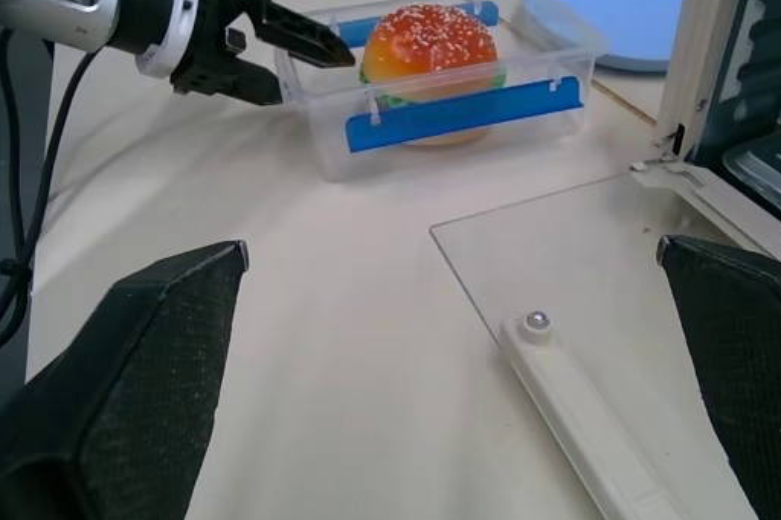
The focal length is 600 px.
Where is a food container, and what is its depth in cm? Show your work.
Location: (371, 128)
Opposite edges: (288, 103), (602, 49)
Size in the image = sqrt((602 - 288)^2 + (103 - 49)^2) = 319 px
True size: about 19.4 cm
Depth = focal length * true size / size in the image = 600 * 19.4 / 319 = 36.5 cm
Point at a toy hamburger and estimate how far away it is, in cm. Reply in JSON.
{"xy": [423, 40], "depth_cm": 37.6}
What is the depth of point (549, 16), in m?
0.446
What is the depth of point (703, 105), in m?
0.308
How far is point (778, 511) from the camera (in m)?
0.070
